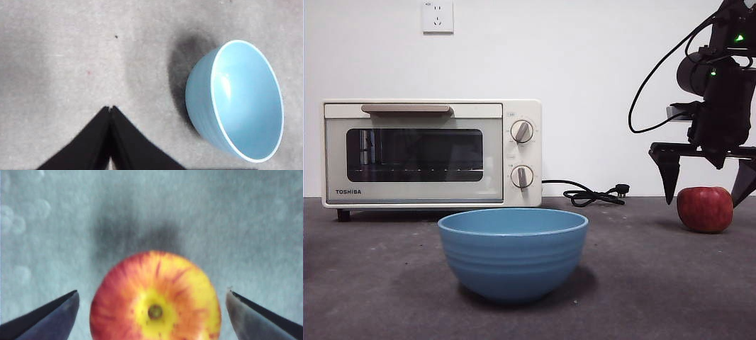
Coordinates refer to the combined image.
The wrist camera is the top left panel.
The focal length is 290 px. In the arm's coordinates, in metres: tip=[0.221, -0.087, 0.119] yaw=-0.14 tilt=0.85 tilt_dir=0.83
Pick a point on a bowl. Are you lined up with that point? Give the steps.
Bowl: at (235, 100)
Where the gripper would land if it went straight down: (30, 137)
Error right in the image ≈ 0.242 m
Error up in the image ≈ 0.047 m
Image right, in the arm's axes = (cos(yaw), sin(yaw)) = (cos(-0.14), sin(-0.14)) = (0.990, -0.140)
Image up, in the arm's axes = (-sin(yaw), cos(yaw)) = (0.140, 0.990)
Move = error right × image right + error up × image up = 0.242 × (0.990, -0.140) + 0.047 × (0.140, 0.990) = (0.246, 0.013) m
Target = tip + move = (0.221, -0.087) + (0.246, 0.013) = (0.467, -0.074) m
Distance to move = √(0.246² + 0.013²) = 0.246 m
Lined up (within 0.02 m)? 0.246 ≥ 0.02, so no
